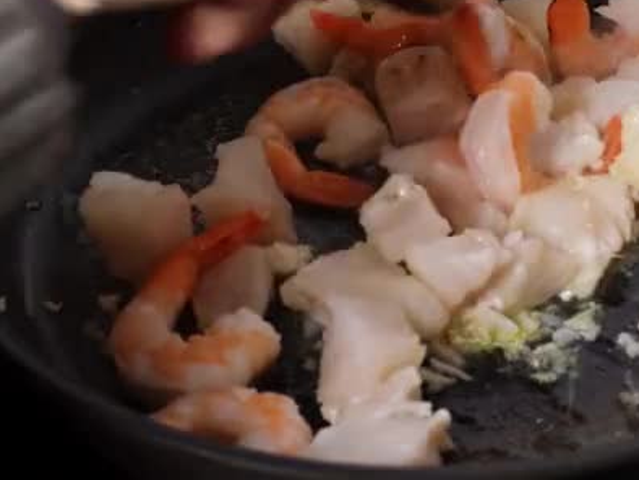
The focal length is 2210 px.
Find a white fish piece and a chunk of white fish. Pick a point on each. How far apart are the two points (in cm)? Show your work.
White fish piece: pixel (365, 284), depth ≈ 65.8 cm
Chunk of white fish: pixel (385, 437), depth ≈ 59.4 cm
Offset across the image ≈ 3.9 cm
Depth offset = 65.8 - 59.4 = 6.4 cm
Straight-line distance = √(offset across the image² + depth offset²) = √(3.9² + 6.4²) = 7.5 cm
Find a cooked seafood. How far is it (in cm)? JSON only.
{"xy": [200, 351], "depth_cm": 62.4}
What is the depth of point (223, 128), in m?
0.742
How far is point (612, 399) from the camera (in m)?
0.633
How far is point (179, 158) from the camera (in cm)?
73.0
